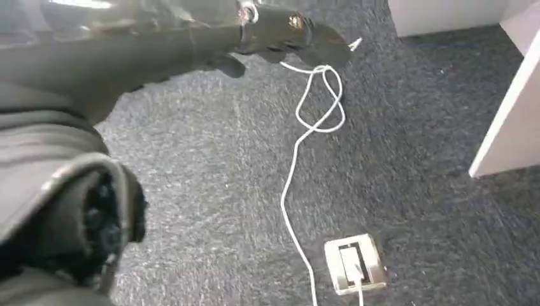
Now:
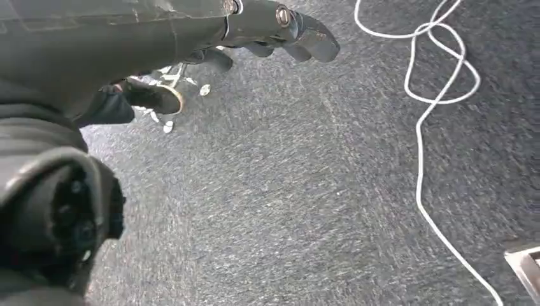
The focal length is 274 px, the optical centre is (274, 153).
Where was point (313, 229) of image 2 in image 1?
[201, 211]
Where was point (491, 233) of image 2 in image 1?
[321, 229]
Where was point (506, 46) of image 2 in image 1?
[366, 100]
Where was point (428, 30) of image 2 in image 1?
[323, 72]
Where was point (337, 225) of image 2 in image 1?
[220, 210]
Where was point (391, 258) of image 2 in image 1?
[253, 241]
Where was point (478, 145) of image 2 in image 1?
[330, 167]
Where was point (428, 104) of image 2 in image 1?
[308, 129]
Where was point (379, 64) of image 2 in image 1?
[283, 88]
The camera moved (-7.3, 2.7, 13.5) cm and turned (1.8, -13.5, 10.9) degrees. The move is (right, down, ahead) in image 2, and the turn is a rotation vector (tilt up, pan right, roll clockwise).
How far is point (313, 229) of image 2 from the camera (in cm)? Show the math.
In image 1: (201, 211)
Lens distortion: small
With the camera's turn undone = (201, 211) rotated by (-1.8, 13.5, -10.9) degrees = (279, 225)
Disparity in x = 279 - 313 = -34 px
Pixels from centre = 279 - 274 = 5 px
Depth = (focal length * move right - pixels from centre * move ahead) / disparity = (274 * (-7.3) - 5 * 13.5) / (-34) = (-2000.2 - 67.5) / (-34) = -2067.7 / (-34) = 60.8 cm
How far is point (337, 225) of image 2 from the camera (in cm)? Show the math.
In image 1: (220, 210)
Lens distortion: small
With the camera's turn undone = (220, 210) rotated by (-1.8, 13.5, -10.9) degrees = (297, 221)
Disparity in x = 297 - 337 = -40 px
Pixels from centre = 297 - 274 = 23 px
Depth = (focal length * move right - pixels from centre * move ahead) / disparity = (274 * (-7.3) - 23 * 13.5) / (-40) = (-2000.2 - 310.5) / (-40) = -2310.7 / (-40) = 57.8 cm
